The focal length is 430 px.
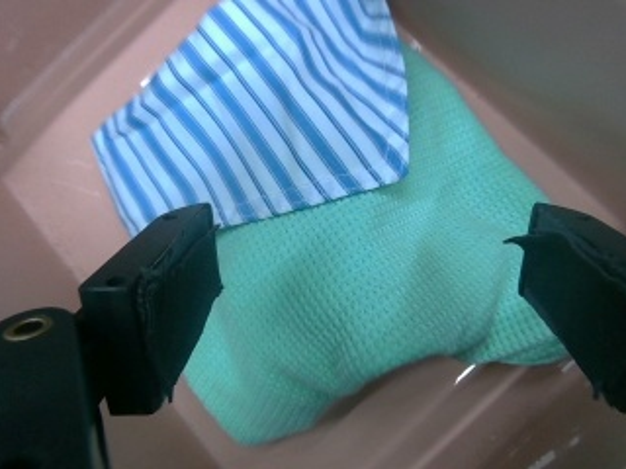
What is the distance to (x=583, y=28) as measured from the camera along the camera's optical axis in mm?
104

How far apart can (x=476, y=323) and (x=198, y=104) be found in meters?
0.115

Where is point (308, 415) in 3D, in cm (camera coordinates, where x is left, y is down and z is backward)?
(0.1, 5.8, -13.6)

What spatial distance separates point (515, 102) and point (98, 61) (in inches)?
7.07

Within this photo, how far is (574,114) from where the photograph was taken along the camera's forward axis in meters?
0.131

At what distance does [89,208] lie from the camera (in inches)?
7.55

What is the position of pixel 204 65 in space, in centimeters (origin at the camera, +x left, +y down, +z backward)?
(3.7, -5.8, -14.8)

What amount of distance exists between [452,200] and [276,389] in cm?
8.4

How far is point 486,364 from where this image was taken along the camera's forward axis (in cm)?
15.1

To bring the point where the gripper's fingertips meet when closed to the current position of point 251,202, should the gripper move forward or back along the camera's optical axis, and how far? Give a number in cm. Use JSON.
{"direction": "forward", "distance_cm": 2.5}

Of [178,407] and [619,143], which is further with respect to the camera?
[178,407]

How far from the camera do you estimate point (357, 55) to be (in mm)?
140

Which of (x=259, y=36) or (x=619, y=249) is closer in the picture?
(x=619, y=249)

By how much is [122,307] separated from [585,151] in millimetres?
148

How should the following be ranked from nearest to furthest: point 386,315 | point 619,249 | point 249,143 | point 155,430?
point 619,249, point 386,315, point 249,143, point 155,430

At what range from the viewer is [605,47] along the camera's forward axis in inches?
4.06

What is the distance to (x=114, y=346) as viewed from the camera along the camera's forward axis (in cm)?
7.3

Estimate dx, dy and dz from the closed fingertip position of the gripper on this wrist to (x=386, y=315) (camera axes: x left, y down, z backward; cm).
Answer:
(-0.3, 2.0, -0.2)

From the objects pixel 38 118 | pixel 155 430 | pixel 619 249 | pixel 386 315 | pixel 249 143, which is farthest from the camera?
pixel 38 118

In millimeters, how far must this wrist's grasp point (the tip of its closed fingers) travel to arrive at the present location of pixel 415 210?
30

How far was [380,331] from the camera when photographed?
11.1cm

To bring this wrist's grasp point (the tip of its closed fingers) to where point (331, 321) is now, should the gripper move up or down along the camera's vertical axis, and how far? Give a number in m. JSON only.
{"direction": "down", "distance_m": 0.022}

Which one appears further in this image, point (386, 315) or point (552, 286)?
point (386, 315)

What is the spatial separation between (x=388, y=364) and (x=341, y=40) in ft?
0.344

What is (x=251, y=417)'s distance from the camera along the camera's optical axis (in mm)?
140

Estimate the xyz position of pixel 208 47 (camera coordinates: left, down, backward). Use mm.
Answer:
(36, -64, -148)

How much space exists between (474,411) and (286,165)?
11.1 centimetres
